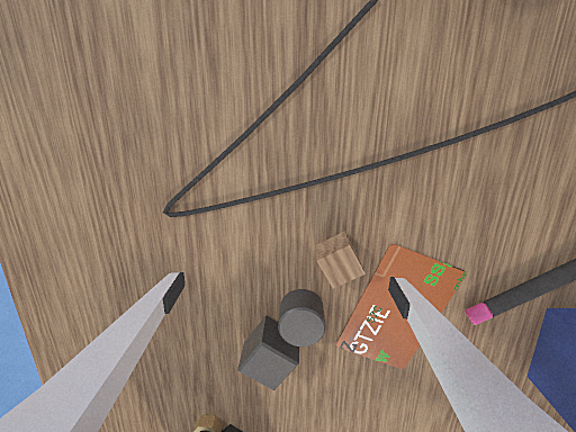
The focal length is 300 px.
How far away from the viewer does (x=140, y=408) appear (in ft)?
0.80

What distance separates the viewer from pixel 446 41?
15.2cm

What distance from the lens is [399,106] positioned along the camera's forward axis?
163 millimetres

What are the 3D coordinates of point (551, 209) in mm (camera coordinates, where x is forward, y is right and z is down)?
(178, 155, -4)

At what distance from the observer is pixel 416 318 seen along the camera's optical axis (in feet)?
0.31

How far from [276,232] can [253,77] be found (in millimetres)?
89

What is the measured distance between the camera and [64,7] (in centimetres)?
15.4

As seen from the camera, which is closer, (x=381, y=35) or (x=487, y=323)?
(x=381, y=35)

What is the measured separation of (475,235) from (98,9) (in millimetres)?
242

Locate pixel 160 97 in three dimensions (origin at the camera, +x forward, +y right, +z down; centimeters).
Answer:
(16.6, -7.0, -6.5)

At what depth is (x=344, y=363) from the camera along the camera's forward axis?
0.22 metres

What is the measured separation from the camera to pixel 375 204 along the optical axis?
0.595ft

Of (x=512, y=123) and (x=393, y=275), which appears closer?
(x=512, y=123)

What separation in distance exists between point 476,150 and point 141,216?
0.20 metres

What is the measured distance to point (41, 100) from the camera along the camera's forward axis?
16.9 centimetres

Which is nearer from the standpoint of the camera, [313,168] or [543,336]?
[313,168]

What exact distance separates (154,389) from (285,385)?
0.10 meters
